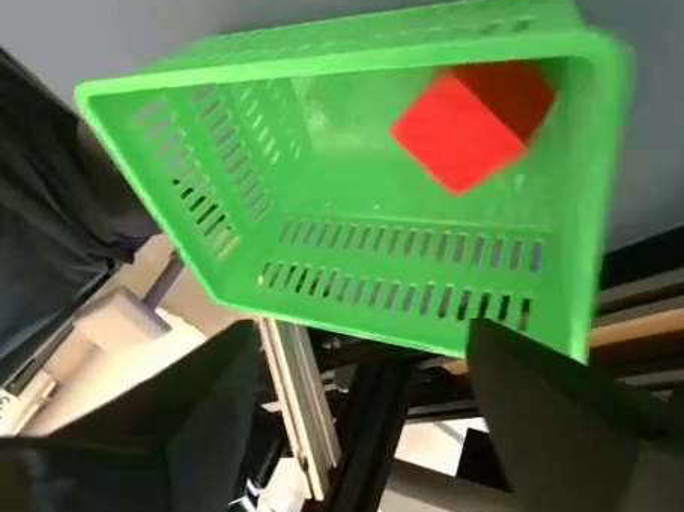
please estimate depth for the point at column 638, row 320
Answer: Roughly 18.2 cm.
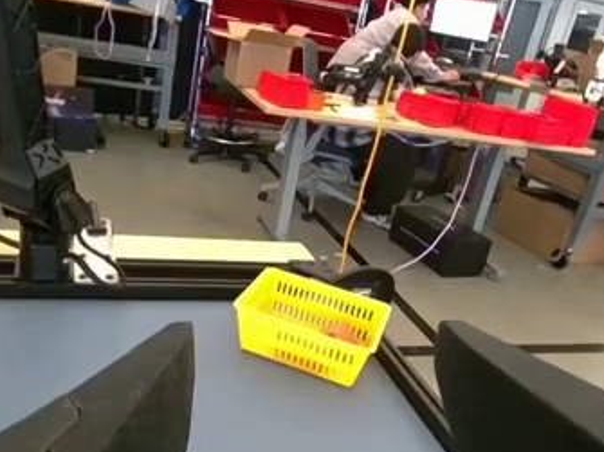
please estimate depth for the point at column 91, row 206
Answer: Roughly 65.0 cm.
